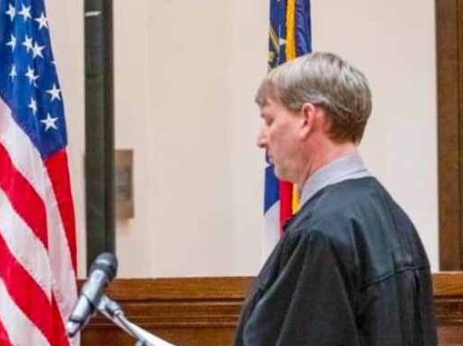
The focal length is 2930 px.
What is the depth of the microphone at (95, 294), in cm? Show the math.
Opposite edges: (111, 252), (73, 336)
Physical size across the line of sight ≈ 18.3 cm
Size in pixels = sqrt((111 - 73)^2 + (336 - 252)^2) = 92 px
Depth = focal length * physical size / size in pixels = 2930 * 18.3 / 92 = 582.8 cm
